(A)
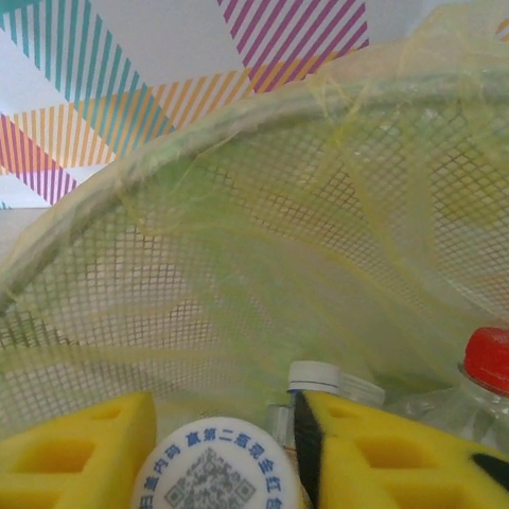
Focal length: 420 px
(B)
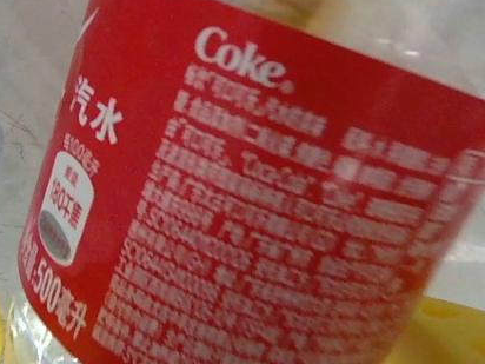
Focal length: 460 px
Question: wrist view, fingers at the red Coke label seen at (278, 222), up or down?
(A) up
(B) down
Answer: (A) up

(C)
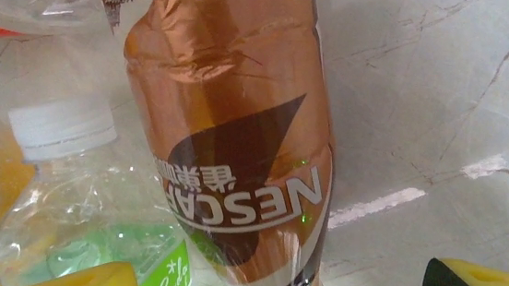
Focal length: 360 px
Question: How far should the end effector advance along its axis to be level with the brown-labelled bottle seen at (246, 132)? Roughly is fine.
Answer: 11 millimetres.

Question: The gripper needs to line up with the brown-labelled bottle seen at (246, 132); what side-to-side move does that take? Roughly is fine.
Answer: Left by 8 millimetres.

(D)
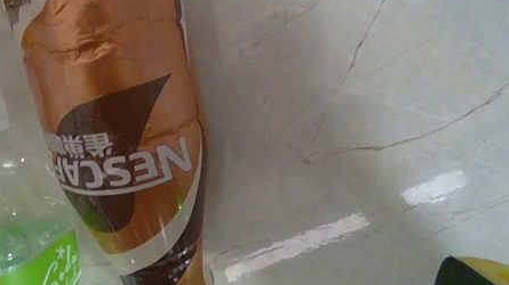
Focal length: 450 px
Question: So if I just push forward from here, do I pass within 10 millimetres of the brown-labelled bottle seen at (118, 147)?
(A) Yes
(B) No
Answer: (B) No

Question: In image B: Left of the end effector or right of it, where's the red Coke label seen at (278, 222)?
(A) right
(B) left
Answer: (A) right

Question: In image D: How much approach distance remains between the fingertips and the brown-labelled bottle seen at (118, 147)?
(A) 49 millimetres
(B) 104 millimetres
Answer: (A) 49 millimetres

